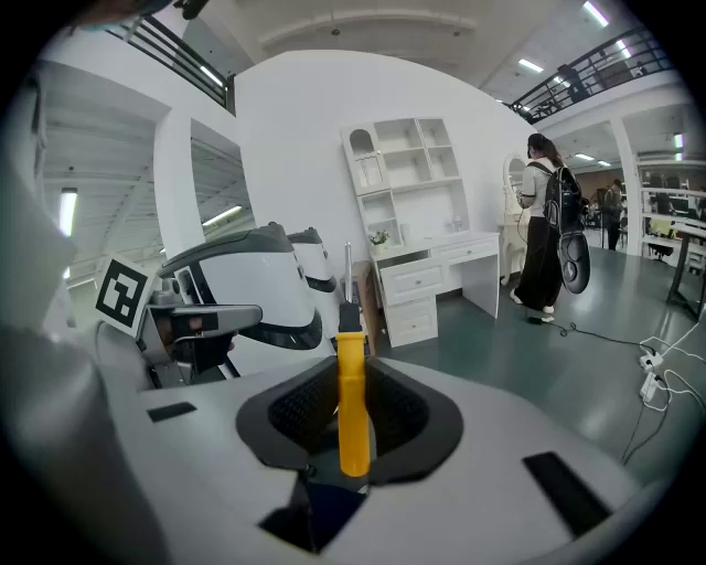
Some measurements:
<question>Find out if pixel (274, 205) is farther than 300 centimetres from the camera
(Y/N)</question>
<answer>N</answer>
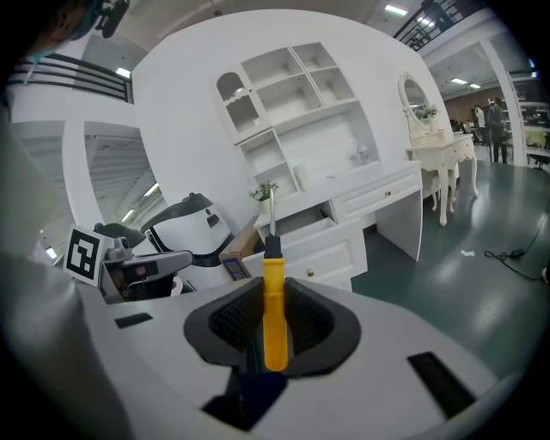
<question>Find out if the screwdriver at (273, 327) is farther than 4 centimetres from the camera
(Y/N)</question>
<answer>Y</answer>
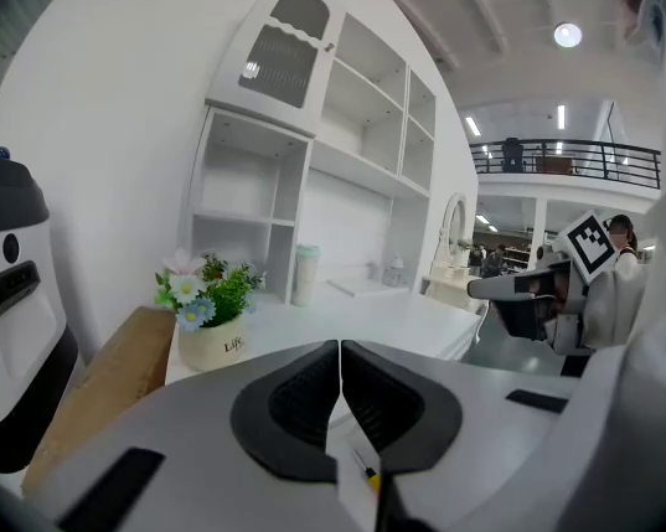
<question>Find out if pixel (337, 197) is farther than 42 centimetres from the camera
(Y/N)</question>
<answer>Y</answer>
